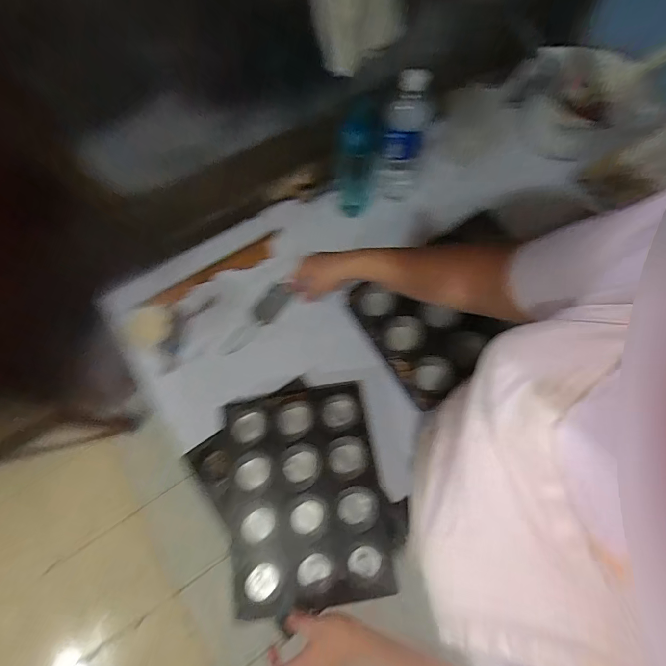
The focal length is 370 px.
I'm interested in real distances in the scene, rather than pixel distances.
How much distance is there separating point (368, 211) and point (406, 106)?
22.9 cm

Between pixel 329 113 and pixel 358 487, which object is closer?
pixel 358 487

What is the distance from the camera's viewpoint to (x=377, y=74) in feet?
2.224

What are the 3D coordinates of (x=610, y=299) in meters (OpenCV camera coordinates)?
(0.191, -0.023, 0.258)

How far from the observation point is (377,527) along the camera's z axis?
630 millimetres

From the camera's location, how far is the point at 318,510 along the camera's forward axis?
0.635 m

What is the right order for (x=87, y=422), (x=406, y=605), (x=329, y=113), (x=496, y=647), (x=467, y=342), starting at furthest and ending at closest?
(x=87, y=422) → (x=329, y=113) → (x=467, y=342) → (x=406, y=605) → (x=496, y=647)

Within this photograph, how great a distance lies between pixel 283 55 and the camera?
65.0 cm

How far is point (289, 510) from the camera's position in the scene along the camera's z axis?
63.4 cm

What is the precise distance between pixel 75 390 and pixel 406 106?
4.092ft

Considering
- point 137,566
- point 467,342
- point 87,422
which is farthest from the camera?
point 137,566

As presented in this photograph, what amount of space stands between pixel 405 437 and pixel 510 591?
47.4cm

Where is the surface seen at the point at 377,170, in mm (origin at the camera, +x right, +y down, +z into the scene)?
(97, -355, 812)

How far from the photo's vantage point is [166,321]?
29.31 inches

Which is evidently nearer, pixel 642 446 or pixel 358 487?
pixel 642 446

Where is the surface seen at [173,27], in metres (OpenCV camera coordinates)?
(-0.295, -0.566, 0.677)

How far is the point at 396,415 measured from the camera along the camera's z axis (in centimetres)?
69.8

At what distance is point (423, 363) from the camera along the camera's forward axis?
26.20 inches

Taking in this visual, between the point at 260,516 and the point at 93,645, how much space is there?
1.282 m

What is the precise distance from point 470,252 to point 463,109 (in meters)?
0.584

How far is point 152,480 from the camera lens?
1323 millimetres

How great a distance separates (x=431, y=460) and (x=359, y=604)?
34.8 cm

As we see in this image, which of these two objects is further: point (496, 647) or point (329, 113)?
point (329, 113)
